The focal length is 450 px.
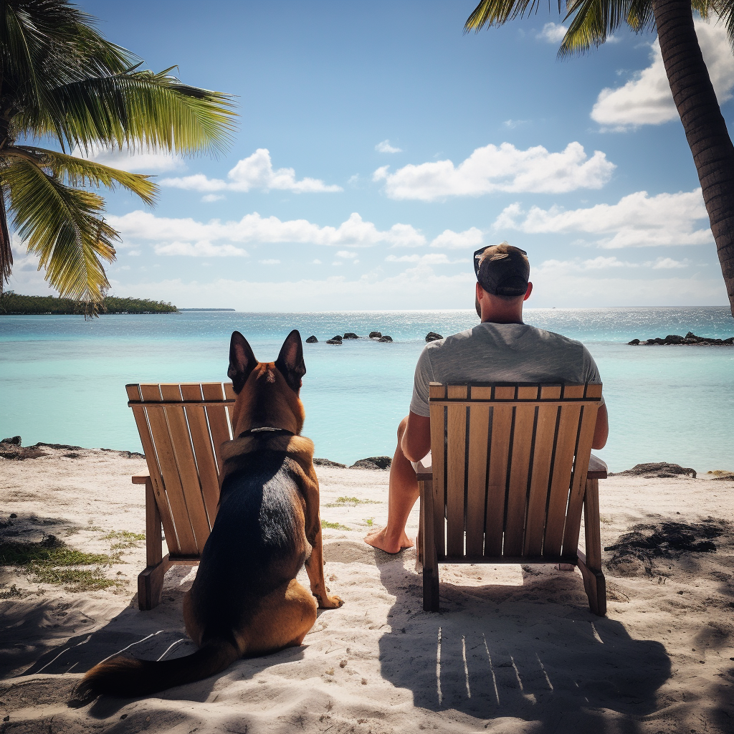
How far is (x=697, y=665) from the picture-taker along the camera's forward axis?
191 cm

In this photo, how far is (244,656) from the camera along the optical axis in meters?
2.00

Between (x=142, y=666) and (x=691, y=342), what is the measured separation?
4231 cm

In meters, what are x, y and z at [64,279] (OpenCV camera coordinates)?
(-4.94, -1.42, 7.42)

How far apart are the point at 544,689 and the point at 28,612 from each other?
270 cm

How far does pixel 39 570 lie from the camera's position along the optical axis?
308 centimetres

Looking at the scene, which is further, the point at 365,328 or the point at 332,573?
the point at 365,328

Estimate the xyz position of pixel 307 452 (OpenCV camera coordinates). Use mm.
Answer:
(-343, 496, 2631)

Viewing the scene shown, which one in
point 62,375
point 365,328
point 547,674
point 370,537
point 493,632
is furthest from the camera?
point 365,328

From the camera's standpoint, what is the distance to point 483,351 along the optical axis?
2506 millimetres

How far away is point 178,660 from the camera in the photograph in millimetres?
1744

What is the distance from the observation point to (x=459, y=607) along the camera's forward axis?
2.61 metres

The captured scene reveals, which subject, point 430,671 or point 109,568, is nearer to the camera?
point 430,671

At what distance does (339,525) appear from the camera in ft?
13.4

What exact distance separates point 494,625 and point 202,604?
147cm

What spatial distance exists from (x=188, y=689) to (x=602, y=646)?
5.97 ft

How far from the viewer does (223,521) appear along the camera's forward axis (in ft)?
6.87

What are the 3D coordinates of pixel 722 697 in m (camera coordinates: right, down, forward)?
(1.28, 1.20, 1.64)

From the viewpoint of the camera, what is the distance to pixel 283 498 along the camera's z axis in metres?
2.24

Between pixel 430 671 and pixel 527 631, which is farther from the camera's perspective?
pixel 527 631

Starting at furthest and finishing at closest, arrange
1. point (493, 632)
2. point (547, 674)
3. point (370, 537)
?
point (370, 537) → point (493, 632) → point (547, 674)

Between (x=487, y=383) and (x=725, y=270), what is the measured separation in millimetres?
2331

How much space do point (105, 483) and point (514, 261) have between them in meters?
5.49
